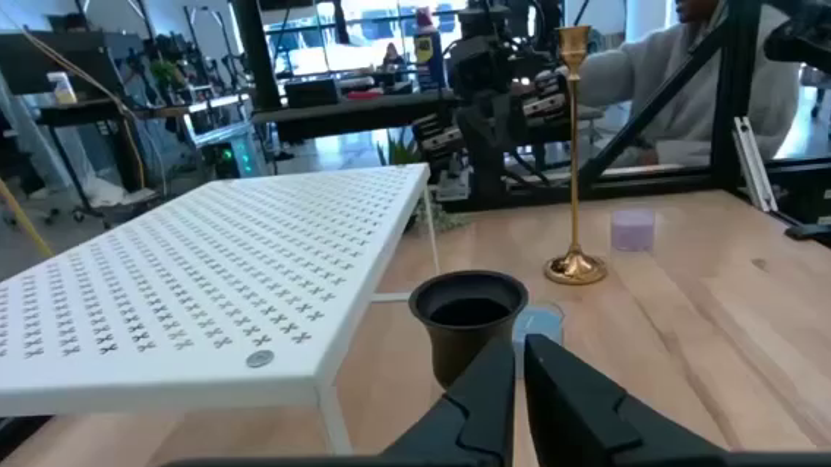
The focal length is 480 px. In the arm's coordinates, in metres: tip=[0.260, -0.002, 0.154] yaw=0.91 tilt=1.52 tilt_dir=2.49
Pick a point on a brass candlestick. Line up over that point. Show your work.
Brass candlestick: pixel (574, 270)
Where the gripper would land: below the picture
Gap right in the picture ≈ 0.084 m
Gap up in the picture ≈ 0.366 m
Picture right, in the arm's axes = (cos(yaw), sin(yaw)) = (cos(0.91), sin(0.91)) = (0.614, 0.790)
Picture up, in the arm's axes = (-sin(yaw), cos(yaw)) = (-0.790, 0.614)
Move = gap right · picture right + gap up · picture up = 0.084 · (0.614, 0.790) + 0.366 · (-0.790, 0.614) = (-0.238, 0.291) m
Goal = tip + move = (0.260, -0.002) + (-0.238, 0.291) = (0.022, 0.289) m
Length of the move = √((-0.238)² + 0.291²) = 0.376 m
Lined up before moving (within 0.02 m)? 0.376 ≥ 0.02, so no
